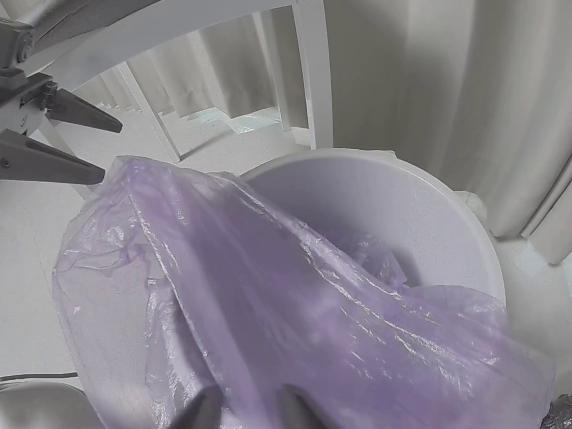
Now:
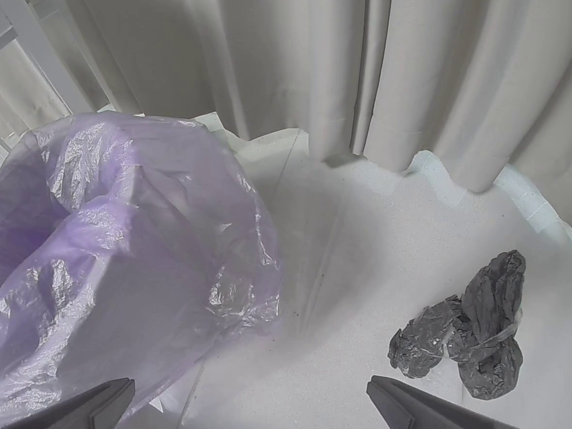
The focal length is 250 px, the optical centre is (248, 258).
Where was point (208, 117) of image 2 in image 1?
[381, 153]
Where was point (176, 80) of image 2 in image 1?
[368, 111]
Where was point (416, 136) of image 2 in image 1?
out of view
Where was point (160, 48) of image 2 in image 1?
[367, 76]
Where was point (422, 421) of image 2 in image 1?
on the gripper
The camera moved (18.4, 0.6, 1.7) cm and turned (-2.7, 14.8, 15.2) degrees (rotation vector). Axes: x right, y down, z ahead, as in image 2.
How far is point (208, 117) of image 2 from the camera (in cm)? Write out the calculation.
In image 1: (381, 153)
Lens distortion: too large to triangulate
Depth ≈ 52.9 cm
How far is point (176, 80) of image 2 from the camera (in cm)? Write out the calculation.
In image 1: (368, 111)
Lens distortion: too large to triangulate
Depth ≈ 42.6 cm
